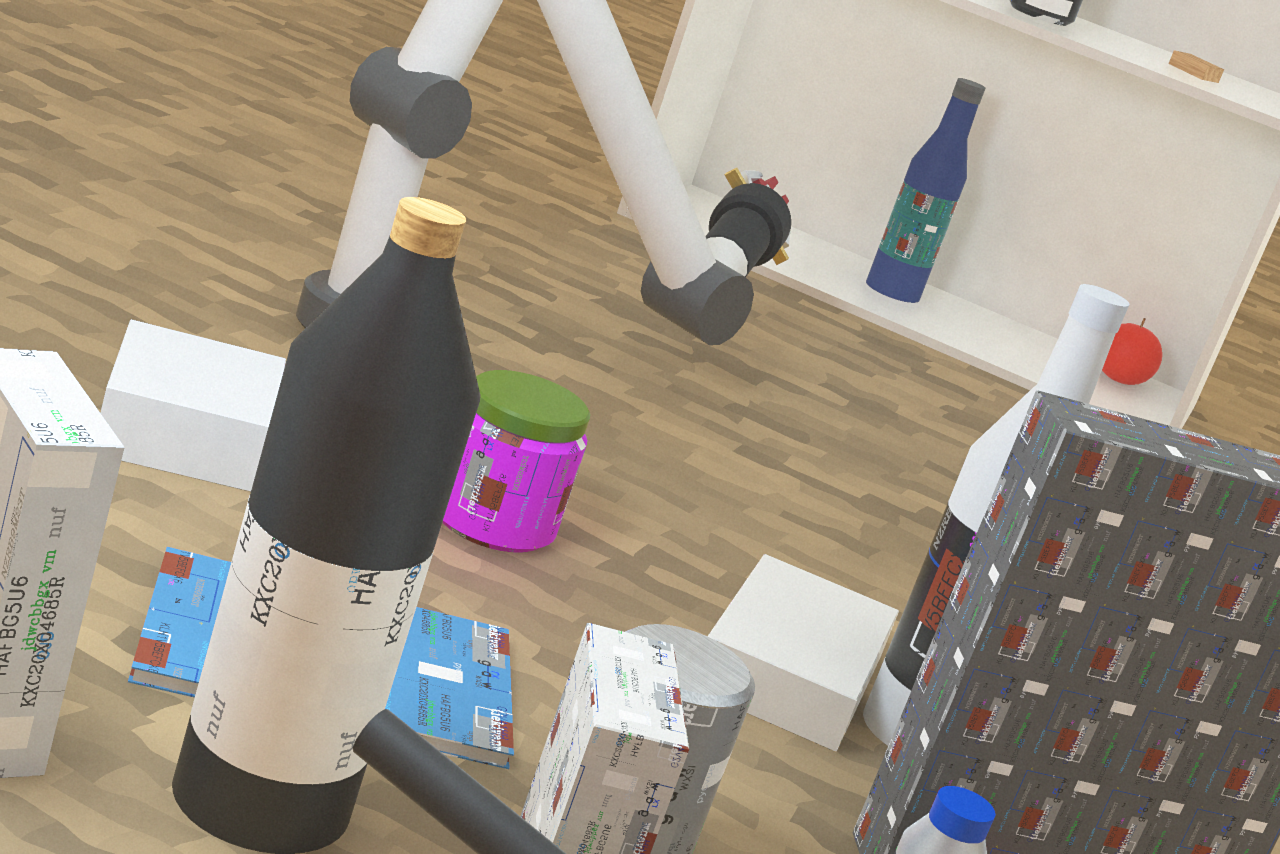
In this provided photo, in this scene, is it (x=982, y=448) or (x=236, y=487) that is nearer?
(x=982, y=448)

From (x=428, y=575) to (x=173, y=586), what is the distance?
0.600 feet

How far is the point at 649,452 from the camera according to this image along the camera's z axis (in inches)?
62.60

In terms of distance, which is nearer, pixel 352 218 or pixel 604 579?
pixel 604 579

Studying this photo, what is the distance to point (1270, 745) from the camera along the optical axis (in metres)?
1.104

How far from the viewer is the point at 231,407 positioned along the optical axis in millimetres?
1309

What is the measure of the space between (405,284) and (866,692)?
0.546 metres

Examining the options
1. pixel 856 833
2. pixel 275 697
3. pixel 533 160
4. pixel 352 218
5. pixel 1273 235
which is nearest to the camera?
pixel 275 697

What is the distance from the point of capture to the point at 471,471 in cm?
133.4

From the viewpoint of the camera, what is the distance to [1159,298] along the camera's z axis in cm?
217.5

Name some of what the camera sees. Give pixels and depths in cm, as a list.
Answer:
- bottle (333, 548): 92.1 cm
- jar (518, 462): 132.3 cm

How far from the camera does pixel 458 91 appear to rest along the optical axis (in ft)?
5.051

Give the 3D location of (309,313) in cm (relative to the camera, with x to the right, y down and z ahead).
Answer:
(-25.2, -8.6, 159.0)

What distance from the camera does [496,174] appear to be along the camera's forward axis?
216.2cm

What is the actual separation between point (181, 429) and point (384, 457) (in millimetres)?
427

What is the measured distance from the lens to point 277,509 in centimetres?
92.5

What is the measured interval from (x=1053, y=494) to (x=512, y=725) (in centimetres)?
32.1

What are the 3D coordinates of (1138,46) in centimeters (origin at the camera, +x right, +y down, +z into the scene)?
(49.5, -37.8, 207.3)
